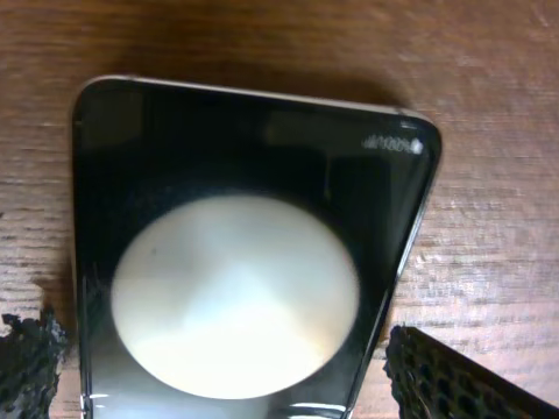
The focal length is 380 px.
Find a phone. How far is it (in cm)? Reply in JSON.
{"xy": [179, 141], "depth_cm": 7.1}
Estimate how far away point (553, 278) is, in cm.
9.3
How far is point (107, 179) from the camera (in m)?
0.074
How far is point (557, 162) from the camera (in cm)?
8.1
